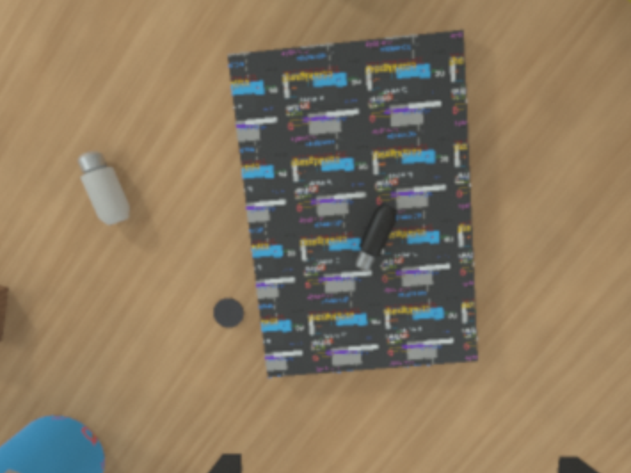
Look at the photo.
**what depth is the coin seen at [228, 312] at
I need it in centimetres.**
41.2

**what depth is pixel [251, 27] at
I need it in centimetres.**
38.6

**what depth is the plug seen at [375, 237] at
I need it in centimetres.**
36.7

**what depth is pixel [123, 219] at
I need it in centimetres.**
39.4

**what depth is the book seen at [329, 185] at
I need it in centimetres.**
38.1

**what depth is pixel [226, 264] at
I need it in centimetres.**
40.9

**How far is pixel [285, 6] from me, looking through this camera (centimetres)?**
38.2

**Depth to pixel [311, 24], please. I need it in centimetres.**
38.3

